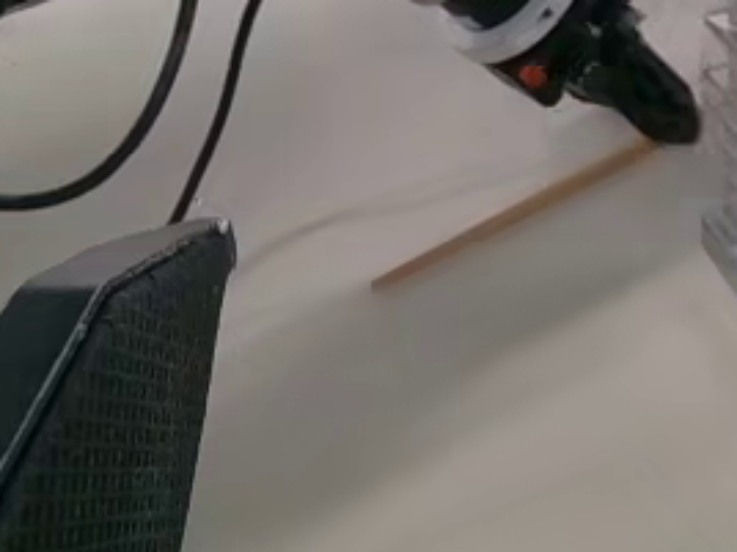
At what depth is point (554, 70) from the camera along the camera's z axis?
418mm

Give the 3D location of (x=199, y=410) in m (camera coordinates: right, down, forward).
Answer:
(-0.014, 0.011, 0.095)

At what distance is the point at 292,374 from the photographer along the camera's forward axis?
1.295 feet

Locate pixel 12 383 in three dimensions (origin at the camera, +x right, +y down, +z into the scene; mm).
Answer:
(-22, 7, 70)

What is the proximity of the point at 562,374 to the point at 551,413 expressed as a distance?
18mm

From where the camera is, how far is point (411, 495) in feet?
1.13

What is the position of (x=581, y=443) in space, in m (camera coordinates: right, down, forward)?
(0.069, 0.053, 0.348)

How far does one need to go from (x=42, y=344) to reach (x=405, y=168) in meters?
0.42

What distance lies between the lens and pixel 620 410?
35.5 cm

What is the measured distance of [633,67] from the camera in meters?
0.42

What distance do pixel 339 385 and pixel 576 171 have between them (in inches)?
5.93

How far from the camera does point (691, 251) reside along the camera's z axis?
1.354 feet

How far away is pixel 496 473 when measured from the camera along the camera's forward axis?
1.133 ft

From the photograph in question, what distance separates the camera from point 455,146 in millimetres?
492

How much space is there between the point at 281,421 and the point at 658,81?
8.02 inches

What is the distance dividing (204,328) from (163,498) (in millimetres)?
17

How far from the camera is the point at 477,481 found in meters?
0.34
